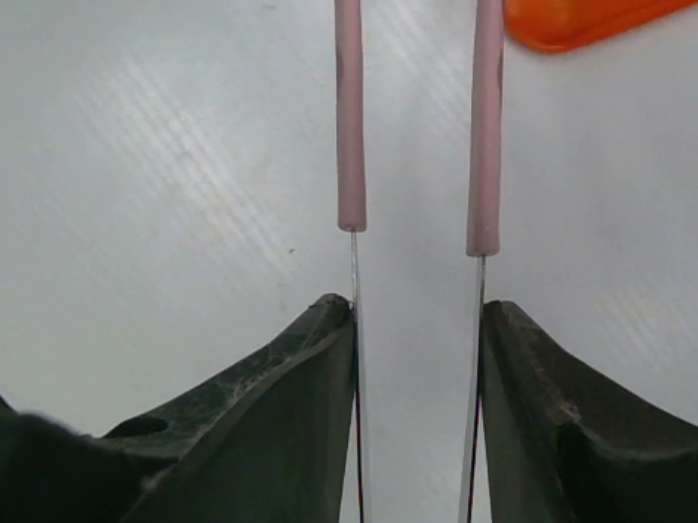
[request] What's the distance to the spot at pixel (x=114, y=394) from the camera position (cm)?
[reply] The depth is 29.3 centimeters.
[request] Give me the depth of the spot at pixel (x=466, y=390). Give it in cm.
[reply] 28.2 centimeters.
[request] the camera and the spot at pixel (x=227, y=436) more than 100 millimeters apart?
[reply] No.
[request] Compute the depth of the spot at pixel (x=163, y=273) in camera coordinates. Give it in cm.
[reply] About 27.9 centimeters from the camera.
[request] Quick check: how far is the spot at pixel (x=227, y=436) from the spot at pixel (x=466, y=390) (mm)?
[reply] Best guess: 224 millimeters.
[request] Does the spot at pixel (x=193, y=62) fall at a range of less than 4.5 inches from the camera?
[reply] No.
